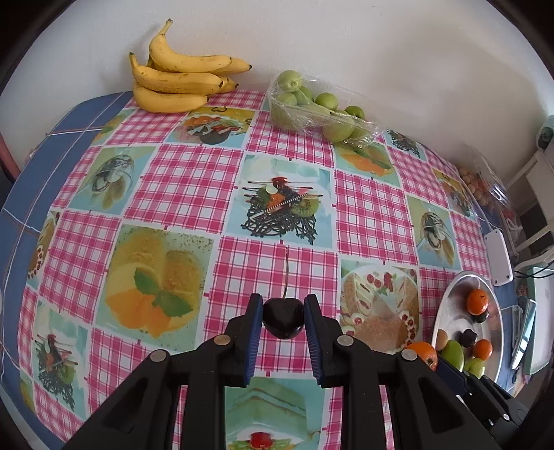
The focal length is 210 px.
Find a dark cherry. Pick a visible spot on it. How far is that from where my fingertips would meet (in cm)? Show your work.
Where the fingertips would meet: pixel (280, 299), depth ≈ 13.1 cm
Dark cherry: pixel (283, 314), depth ≈ 11.4 cm
Ahead = object depth - fingertip depth = 11.4 - 13.1 = -1.7 cm
Right of the fingertips ≈ 0.2 cm
Down from the fingertips ≈ 0.5 cm
Distance = √(ahead² + right² + down²) = √((-1.7)² + 0.2² + 0.5²) = 1.8 cm
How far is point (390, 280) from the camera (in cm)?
22.1
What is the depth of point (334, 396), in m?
0.16
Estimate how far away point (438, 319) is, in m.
0.18
